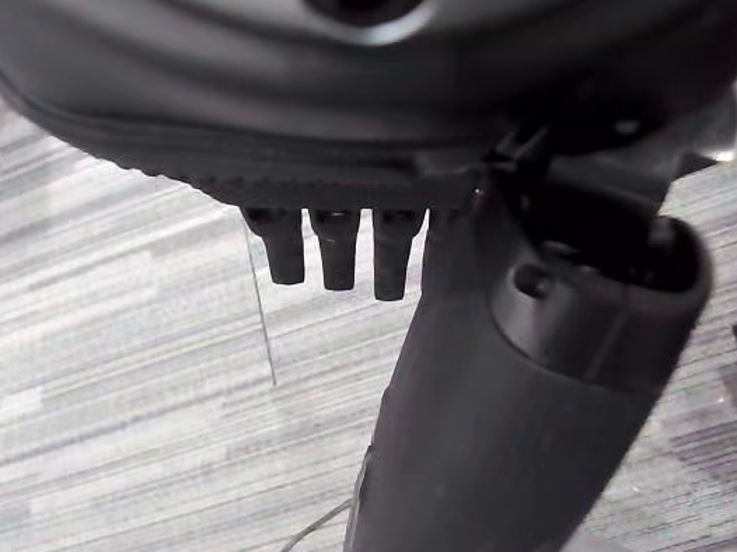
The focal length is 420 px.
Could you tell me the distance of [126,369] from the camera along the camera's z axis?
73.4 centimetres

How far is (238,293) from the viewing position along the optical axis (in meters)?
0.735

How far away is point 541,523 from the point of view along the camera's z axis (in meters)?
0.091

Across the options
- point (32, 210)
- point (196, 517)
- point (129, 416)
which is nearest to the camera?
point (196, 517)

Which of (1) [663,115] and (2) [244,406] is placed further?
(2) [244,406]

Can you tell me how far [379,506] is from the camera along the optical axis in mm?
116

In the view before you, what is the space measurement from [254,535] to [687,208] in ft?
2.470

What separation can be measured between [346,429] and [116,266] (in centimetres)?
55.1

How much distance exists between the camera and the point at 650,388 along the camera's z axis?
0.073 metres

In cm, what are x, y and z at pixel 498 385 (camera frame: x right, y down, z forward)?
(2.5, 2.1, 7.7)

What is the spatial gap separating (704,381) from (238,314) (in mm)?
670

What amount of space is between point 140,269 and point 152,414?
271 millimetres

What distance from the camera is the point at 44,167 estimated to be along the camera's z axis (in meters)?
0.963

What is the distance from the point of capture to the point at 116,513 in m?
0.641

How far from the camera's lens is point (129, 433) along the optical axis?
689 millimetres

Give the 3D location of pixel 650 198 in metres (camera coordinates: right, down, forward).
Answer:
(0.047, -0.013, 0.069)

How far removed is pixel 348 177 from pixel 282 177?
11 mm

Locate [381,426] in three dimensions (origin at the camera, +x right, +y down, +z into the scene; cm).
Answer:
(0.4, 4.3, 11.8)

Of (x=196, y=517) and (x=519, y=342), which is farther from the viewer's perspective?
(x=196, y=517)

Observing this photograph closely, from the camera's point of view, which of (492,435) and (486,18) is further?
(492,435)

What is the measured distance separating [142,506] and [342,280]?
0.693m

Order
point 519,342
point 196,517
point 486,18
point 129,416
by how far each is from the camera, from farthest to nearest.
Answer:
point 129,416 → point 196,517 → point 519,342 → point 486,18

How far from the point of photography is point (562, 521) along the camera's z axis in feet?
0.297
